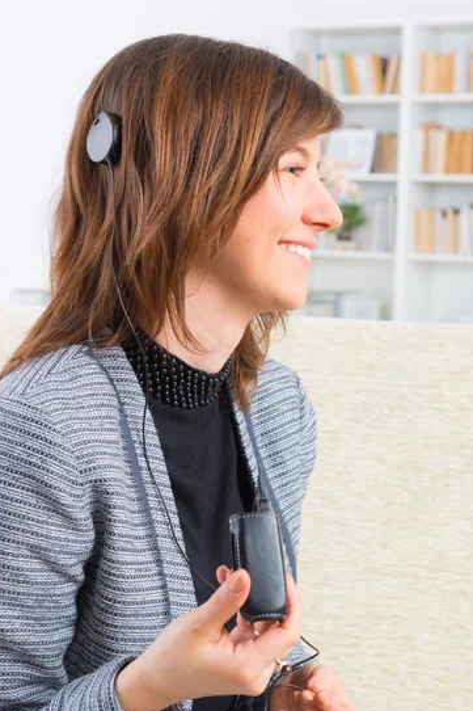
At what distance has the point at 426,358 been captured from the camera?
137 centimetres

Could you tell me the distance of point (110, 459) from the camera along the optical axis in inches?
38.5

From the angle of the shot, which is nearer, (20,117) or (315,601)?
(315,601)

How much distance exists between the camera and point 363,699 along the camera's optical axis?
4.42ft

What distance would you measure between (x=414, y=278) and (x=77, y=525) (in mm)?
5059

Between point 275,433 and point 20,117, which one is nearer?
point 275,433

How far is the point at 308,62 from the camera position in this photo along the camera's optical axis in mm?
5851

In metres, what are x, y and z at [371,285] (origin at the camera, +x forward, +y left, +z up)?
(6.10, -0.78, 0.40)

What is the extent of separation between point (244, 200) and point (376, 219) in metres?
4.86

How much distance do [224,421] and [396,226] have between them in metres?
4.65

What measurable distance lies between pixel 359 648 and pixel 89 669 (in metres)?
0.46

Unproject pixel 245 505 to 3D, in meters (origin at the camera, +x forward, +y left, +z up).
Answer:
(1.16, -0.01, -0.17)

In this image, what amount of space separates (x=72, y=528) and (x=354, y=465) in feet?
1.72

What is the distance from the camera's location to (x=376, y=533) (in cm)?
136

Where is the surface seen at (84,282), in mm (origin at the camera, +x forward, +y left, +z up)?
(1068, 154, 74)

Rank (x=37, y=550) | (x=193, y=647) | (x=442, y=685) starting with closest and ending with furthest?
(x=193, y=647)
(x=37, y=550)
(x=442, y=685)

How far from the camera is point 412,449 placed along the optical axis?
1.35m

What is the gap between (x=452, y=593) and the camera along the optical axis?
1.32 metres

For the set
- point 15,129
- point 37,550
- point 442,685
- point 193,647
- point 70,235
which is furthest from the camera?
point 15,129

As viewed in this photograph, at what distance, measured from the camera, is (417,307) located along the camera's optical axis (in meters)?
5.94

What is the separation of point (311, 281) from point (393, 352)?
4.77 meters

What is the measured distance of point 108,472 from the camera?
966 mm
